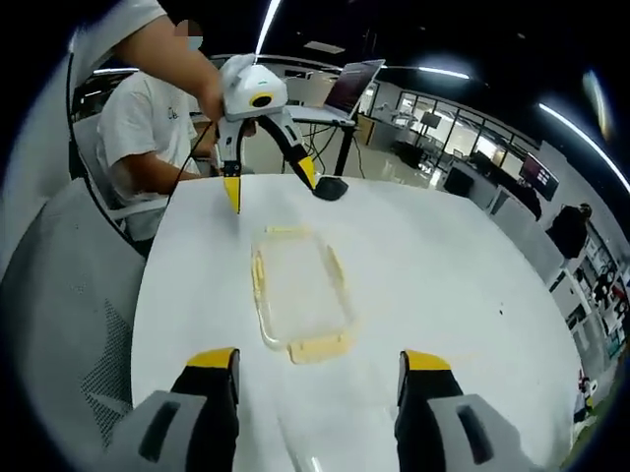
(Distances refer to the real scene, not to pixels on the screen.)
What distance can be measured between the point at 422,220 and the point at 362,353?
391mm

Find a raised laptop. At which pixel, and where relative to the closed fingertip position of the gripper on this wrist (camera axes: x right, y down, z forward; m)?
(354, 84), offset (0.115, -0.596, 0.375)

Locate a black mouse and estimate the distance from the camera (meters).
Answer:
[330, 189], 0.429 meters

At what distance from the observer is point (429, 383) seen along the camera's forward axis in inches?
2.58

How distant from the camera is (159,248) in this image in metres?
0.248

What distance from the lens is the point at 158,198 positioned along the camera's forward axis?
1.509 feet

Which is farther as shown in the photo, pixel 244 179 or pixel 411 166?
pixel 411 166

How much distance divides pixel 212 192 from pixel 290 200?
16.8cm

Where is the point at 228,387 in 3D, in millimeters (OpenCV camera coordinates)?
(-37, 59, 69)

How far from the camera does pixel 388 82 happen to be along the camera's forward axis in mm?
4194

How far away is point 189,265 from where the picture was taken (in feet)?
0.787

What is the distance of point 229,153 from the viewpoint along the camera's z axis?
231 millimetres

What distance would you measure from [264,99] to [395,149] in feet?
17.229

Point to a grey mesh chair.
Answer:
[69,295]

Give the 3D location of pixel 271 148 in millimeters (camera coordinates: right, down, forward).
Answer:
(-647, -1477, 2704)

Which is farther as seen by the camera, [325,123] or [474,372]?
[325,123]

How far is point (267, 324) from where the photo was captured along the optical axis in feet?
0.687

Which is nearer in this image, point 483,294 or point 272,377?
point 272,377

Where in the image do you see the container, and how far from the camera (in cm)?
(295, 295), 24.5 cm

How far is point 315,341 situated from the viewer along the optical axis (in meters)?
0.206

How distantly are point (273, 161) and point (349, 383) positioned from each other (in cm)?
275.1
